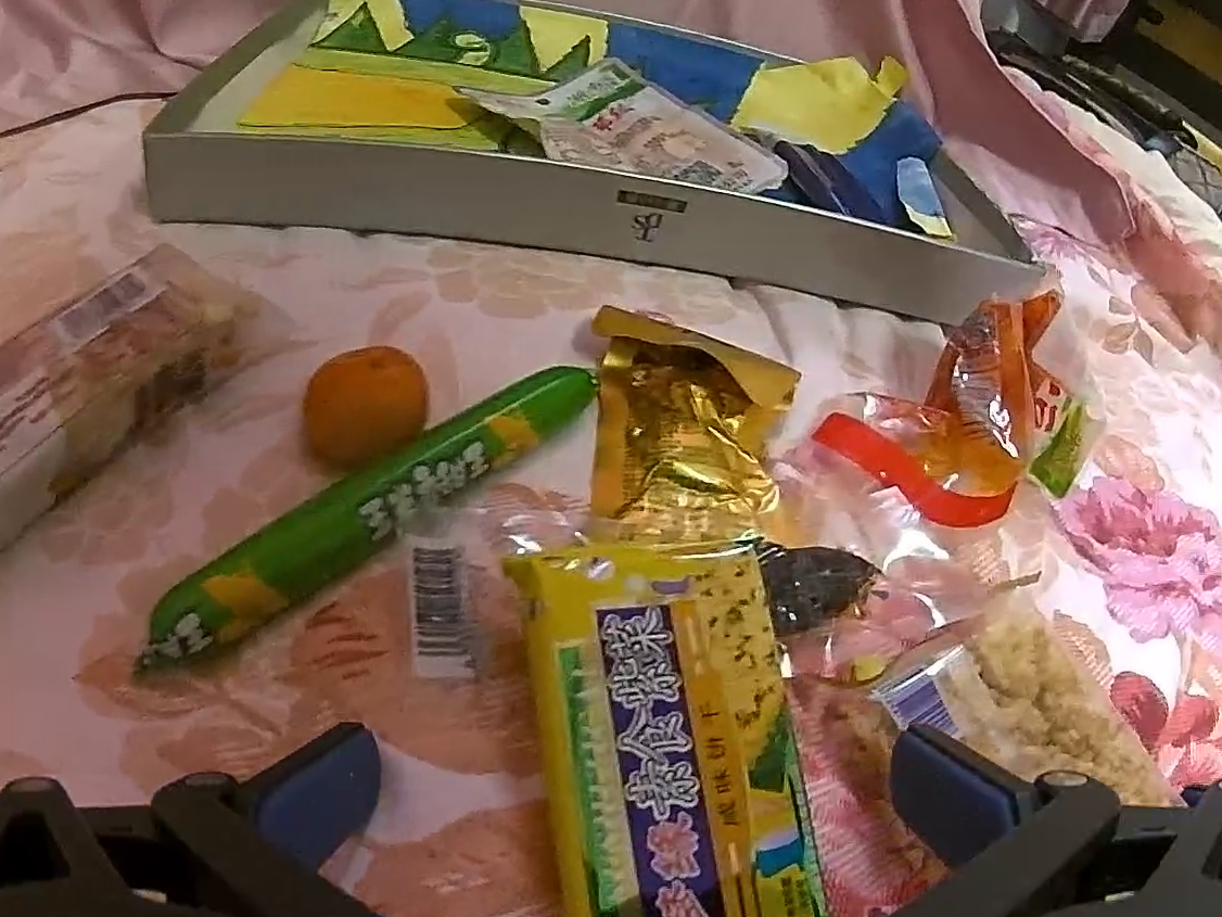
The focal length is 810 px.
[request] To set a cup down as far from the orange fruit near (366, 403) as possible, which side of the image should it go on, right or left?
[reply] right
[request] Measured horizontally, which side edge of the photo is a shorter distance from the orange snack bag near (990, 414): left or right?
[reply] right
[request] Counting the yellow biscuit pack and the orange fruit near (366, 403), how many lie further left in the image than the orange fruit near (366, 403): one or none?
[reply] none
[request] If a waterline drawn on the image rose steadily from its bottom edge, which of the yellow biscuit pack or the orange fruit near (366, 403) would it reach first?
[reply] the yellow biscuit pack
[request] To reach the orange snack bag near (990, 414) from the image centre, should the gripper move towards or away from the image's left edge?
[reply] away from
